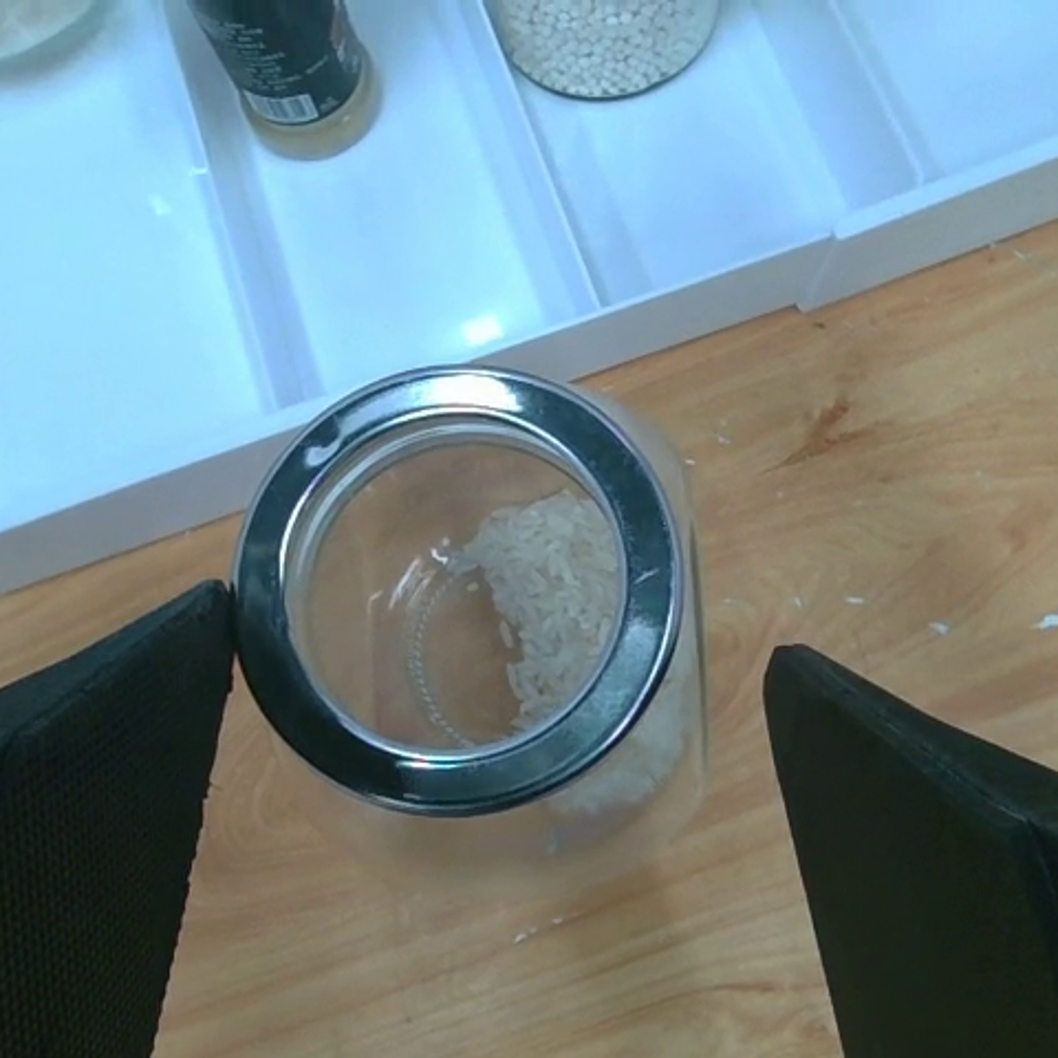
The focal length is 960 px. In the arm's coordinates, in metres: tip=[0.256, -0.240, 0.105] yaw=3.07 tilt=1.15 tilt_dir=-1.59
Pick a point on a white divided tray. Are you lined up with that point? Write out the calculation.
White divided tray: pixel (111, 287)
Spot straight below the gripper: (544, 713)
Gap right in the picture ≈ -0.127 m
Gap up in the picture ≈ 0.119 m
Picture right, in the arm's axes = (cos(yaw), sin(yaw)) = (cos(3.07), sin(3.07)) = (-0.997, 0.072)
Picture up, in the arm's axes = (-sin(yaw), cos(yaw)) = (-0.072, -0.997)
Move = gap right × picture right + gap up × picture up = -0.127 × (-0.997, 0.072) + 0.119 × (-0.072, -0.997) = (0.118, -0.128) m
Target = tip + move = (0.256, -0.240) + (0.118, -0.128) = (0.374, -0.368) m
Distance to move = √(0.118² + (-0.128)²) = 0.174 m
Lined up (within 0.02 m)? 0.174 ≥ 0.02, so no
